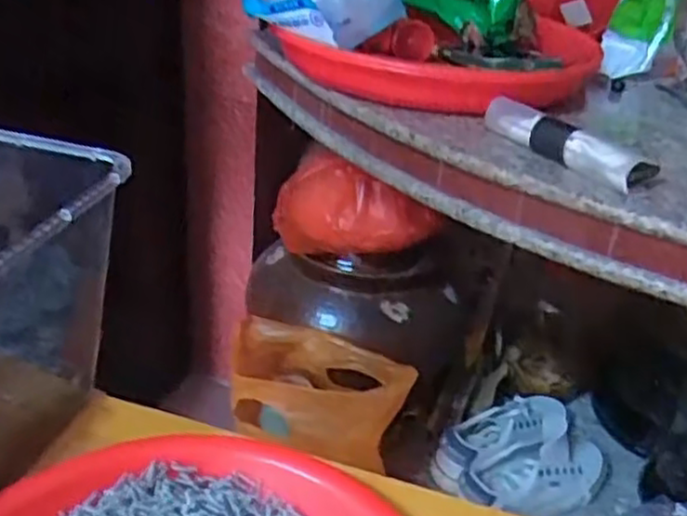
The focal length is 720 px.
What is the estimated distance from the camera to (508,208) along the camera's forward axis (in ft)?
1.94

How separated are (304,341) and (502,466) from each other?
32.4 cm

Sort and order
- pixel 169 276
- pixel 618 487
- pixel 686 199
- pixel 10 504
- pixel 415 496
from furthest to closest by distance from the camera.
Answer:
1. pixel 169 276
2. pixel 618 487
3. pixel 686 199
4. pixel 415 496
5. pixel 10 504

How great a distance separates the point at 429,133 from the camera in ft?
2.02

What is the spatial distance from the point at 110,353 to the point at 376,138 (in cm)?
68.2

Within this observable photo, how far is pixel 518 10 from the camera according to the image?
0.72 meters

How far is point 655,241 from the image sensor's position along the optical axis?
0.53 metres

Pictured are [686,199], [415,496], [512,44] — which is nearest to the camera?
[415,496]

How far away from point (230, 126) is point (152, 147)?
133 millimetres

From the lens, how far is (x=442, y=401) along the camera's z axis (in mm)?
1094

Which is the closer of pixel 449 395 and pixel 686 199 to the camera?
pixel 686 199

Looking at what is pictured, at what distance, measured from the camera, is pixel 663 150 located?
0.65 metres

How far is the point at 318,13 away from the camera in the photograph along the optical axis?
645mm

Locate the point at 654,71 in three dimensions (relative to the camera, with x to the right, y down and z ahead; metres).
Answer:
(0.370, -0.222, 0.847)

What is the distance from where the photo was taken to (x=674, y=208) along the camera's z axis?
1.768 ft

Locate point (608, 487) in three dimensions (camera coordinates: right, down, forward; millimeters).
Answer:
(362, 314, 982)

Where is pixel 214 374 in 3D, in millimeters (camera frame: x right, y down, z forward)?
(-215, 193, 1197)

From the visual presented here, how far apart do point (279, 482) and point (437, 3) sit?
575 millimetres

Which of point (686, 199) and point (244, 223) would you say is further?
point (244, 223)

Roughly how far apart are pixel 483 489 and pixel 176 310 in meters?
0.55

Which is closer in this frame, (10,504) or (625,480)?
(10,504)

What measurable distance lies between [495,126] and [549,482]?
502 millimetres

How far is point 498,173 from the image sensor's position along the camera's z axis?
0.58 metres
